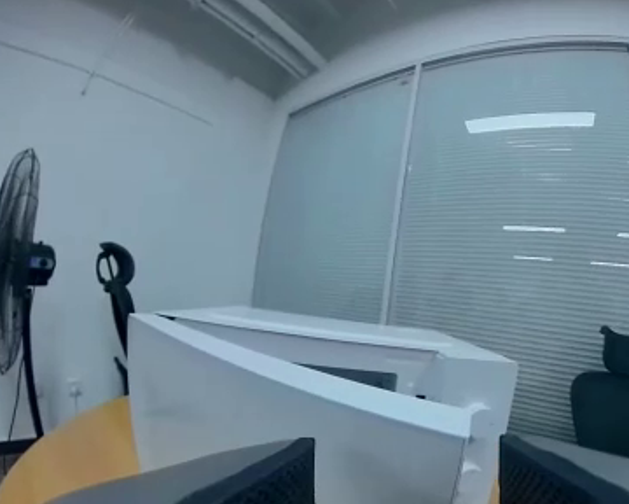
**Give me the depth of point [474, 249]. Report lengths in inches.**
It's 34.5 inches away.

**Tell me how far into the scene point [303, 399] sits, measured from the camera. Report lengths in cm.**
Roughly 11.2 centimeters.

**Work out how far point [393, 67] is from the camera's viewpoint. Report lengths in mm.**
1418 millimeters from the camera.

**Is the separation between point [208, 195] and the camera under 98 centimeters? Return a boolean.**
false

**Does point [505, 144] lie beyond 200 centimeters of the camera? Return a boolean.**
false

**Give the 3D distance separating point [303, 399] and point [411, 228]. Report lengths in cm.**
Roughly 108.7 centimeters.

